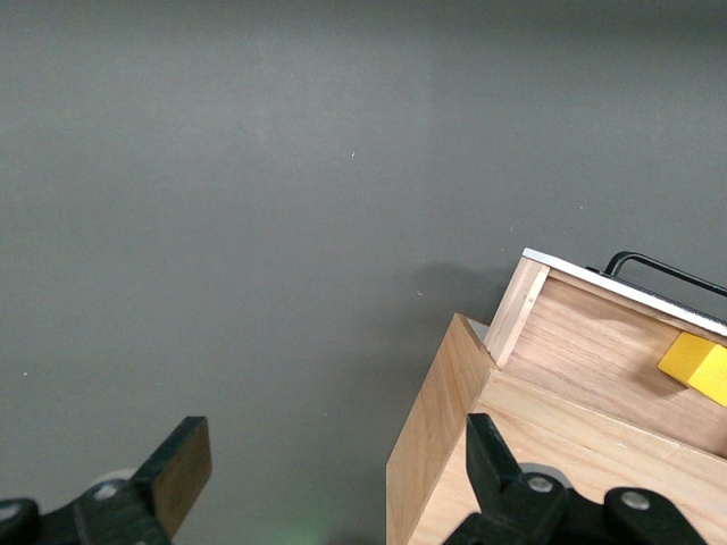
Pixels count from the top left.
### Relative to the camera, is the drawer @ (619, 342) farther off than the spot at (558, 112)? (Y/N)
N

### Would the block @ (694, 368) be farther from the viewpoint than the spot at (101, 135)? (Y/N)
N

### Let me know the depth of the cabinet @ (456, 453). Answer in cm. Round it. Digits only.
41

### What distance separates the spot at (198, 463) from the camera in cm? Round it. Digits only.
14

### Give me the range from the camera to the spot at (230, 190). Answer in cm. Round it. Digits only.
59

### camera to the spot at (152, 458) distance pls
Answer in cm. Round it. Digits only.
12

### At what distance from the camera does the spot at (49, 55) appear in cm? Round it. Digits only.
56

### How far back from the lens is the spot at (412, 487) in cm? Round it. Digits only.
49

